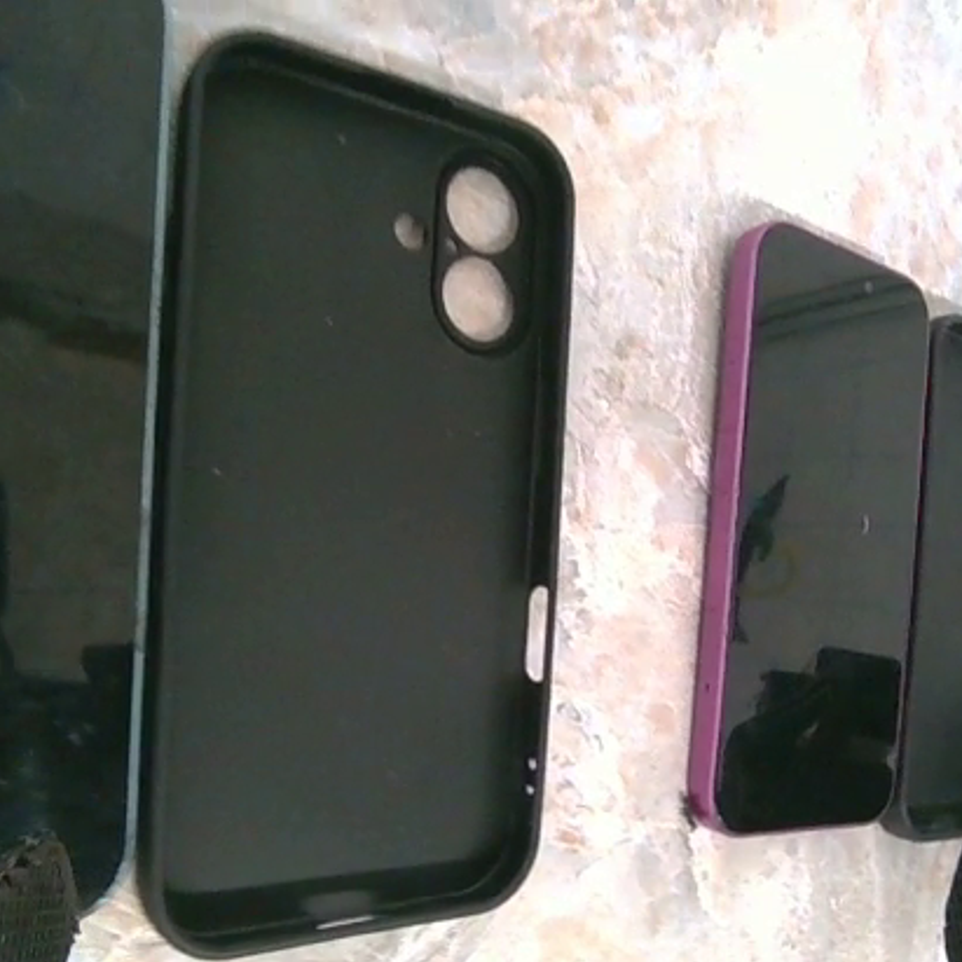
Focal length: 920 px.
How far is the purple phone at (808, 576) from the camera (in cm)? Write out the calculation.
Physical size ≈ 14.6 cm
Edge pixels: (789, 829), (834, 243)
Apparent size = √((834 − 789)² + (829 − 243)²) = 588 px
Depth = focal length × physical size / apparent size = 920 × 14.6 / 588 = 22.8 cm
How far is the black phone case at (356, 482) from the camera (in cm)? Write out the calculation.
Physical size ≈ 15.1 cm
Edge pixels: (336, 934), (376, 73)
Apparent size = √((376 − 336)² + (934 − 73)²) = 862 px
Depth = focal length × physical size / apparent size = 920 × 15.1 / 862 = 16.1 cm
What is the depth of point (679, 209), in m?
0.214
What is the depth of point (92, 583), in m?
0.133
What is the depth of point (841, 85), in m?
0.248
